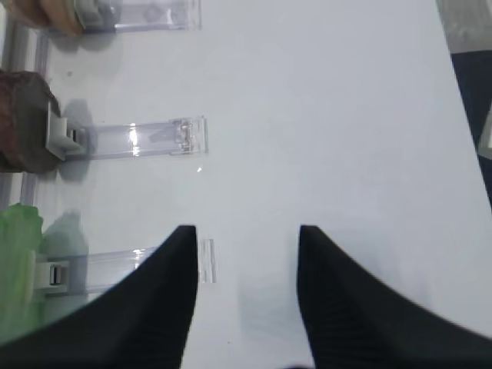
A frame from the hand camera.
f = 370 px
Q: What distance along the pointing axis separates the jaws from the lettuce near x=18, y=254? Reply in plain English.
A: Measured along the approach axis, the fingertips are short of the lettuce near x=18, y=254 by 134 mm.
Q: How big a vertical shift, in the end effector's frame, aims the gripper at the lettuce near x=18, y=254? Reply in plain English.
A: Viewed through the wrist-mounted camera, the lettuce near x=18, y=254 is displaced vertically from the gripper's boresight by 90 mm down.
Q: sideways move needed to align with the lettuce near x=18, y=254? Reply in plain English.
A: Taken left-right from the claw, the lettuce near x=18, y=254 is located 169 mm to the left.
